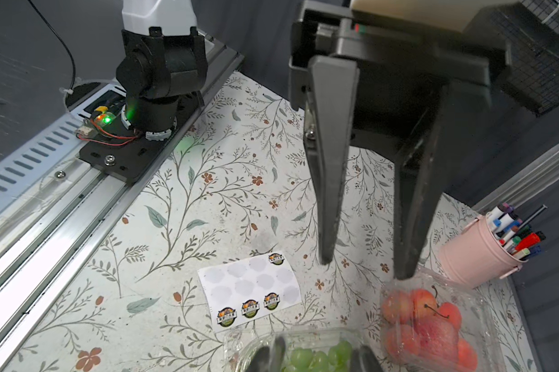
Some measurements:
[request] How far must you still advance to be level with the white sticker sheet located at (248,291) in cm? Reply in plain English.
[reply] 21.4 cm from the fingertips.
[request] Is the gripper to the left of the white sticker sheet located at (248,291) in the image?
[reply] no
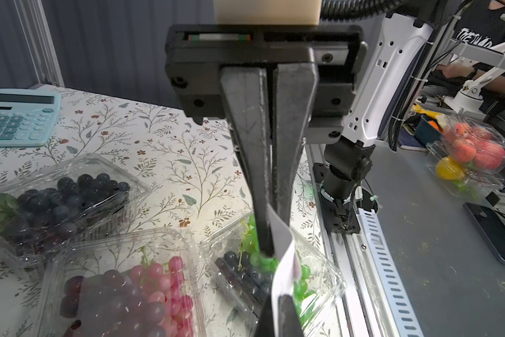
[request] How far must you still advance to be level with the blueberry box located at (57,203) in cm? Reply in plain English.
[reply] 22.2 cm from the fingertips.
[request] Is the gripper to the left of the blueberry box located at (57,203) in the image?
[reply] no
